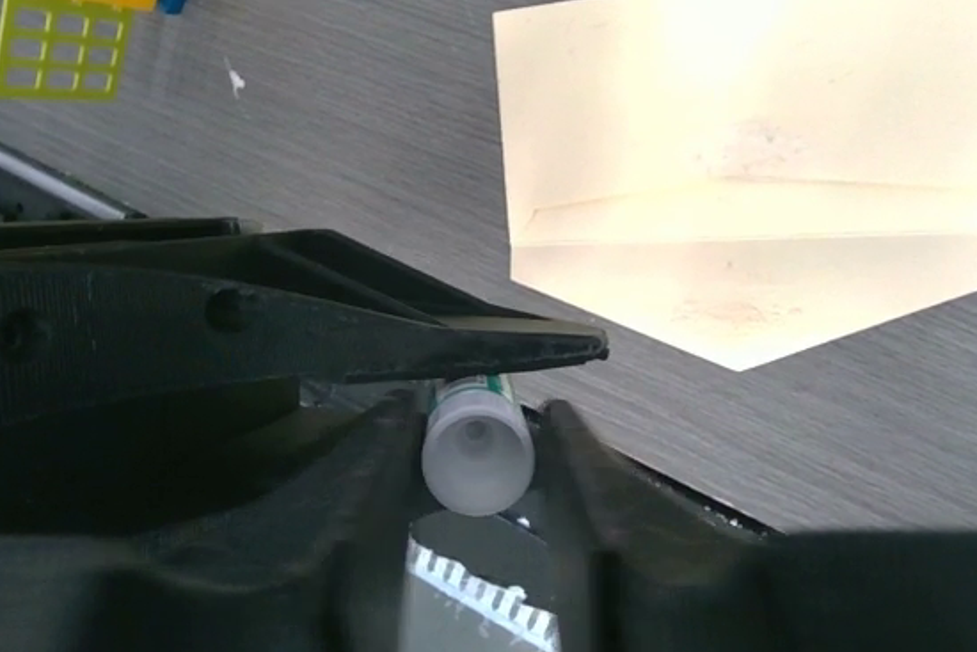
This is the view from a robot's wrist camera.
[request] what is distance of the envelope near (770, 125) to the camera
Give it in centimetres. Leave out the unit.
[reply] 32.5
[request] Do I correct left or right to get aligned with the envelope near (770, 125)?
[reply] right
